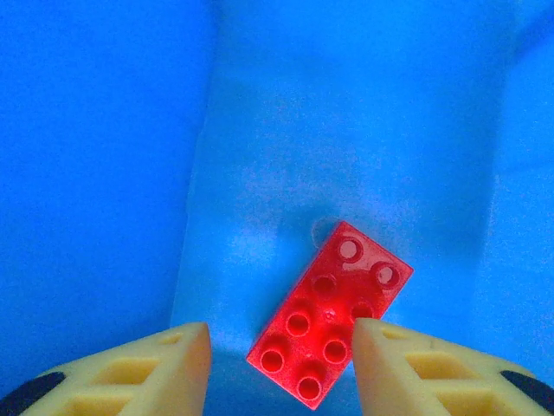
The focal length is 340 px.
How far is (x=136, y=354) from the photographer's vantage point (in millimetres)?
71

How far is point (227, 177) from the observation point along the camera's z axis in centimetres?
14.8

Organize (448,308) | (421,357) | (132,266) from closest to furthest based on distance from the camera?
(421,357) → (132,266) → (448,308)

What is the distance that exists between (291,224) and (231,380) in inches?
2.83

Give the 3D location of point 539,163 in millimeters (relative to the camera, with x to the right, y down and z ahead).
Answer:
(92, -16, 117)

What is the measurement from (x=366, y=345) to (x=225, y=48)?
133 millimetres

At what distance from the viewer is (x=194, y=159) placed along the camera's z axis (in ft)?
0.488

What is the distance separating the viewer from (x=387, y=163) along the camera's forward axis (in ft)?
0.470

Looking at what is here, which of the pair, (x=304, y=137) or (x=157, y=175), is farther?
(x=304, y=137)

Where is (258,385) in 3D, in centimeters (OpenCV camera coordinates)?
(-0.8, 7.5, 14.3)

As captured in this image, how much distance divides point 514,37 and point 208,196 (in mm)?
142

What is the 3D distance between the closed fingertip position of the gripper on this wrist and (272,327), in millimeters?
33

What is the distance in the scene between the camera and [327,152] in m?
0.145

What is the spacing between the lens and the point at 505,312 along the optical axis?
0.120 meters

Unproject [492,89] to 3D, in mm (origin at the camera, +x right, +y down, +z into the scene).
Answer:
(89, -49, 139)

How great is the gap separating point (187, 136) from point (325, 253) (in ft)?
0.236

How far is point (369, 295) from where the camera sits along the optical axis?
12.3 centimetres

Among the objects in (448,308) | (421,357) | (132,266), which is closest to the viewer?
(421,357)

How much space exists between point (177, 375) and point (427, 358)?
0.052 meters

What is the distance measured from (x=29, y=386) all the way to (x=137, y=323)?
0.057 meters

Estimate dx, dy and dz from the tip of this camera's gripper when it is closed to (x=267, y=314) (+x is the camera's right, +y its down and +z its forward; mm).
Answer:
(-6, 9, 50)

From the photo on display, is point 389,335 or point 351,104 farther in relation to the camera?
point 351,104

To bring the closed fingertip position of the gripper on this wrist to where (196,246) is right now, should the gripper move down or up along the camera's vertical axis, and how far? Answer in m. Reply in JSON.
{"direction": "up", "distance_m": 0.019}

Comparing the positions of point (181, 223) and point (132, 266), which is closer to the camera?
point (132, 266)

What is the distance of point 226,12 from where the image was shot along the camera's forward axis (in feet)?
0.496

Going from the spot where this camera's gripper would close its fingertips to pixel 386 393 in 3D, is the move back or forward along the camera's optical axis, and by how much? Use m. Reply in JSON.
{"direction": "back", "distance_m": 0.026}

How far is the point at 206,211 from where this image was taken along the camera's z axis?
0.485 feet
